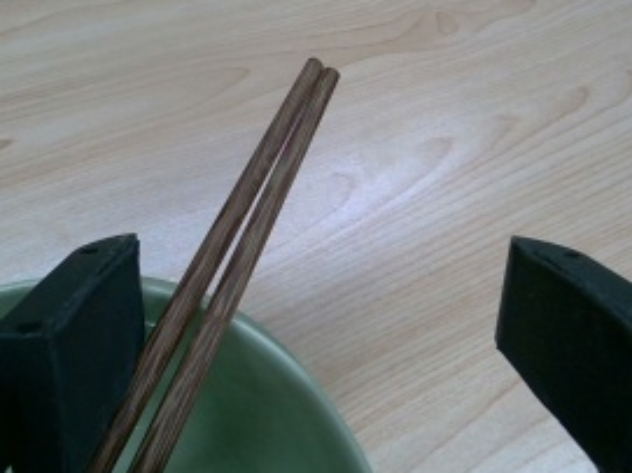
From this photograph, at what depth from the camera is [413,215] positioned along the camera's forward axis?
0.20 meters

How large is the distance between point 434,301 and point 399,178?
2.05 inches

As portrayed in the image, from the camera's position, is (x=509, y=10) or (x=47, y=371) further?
(x=509, y=10)

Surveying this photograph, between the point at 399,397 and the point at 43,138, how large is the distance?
0.16 m

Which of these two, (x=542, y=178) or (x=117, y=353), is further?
(x=542, y=178)

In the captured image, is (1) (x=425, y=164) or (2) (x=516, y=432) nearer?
(2) (x=516, y=432)

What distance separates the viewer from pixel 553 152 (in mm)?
233

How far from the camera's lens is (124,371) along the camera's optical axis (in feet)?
0.27

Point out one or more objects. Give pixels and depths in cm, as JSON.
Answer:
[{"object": "bowl", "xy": [290, 425], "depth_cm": 10.8}]

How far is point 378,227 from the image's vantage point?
0.651 ft

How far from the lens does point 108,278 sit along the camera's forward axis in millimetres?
77

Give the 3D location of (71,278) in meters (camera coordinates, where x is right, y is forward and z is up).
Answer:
(-0.037, 0.074, -0.006)

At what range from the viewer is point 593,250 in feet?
0.71

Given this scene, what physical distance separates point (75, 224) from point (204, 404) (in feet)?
0.30

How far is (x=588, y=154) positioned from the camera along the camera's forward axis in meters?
0.24

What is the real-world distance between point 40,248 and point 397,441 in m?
0.14

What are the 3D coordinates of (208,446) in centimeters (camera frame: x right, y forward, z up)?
(-2.9, 13.4, -5.7)

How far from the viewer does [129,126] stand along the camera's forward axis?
7.52 inches
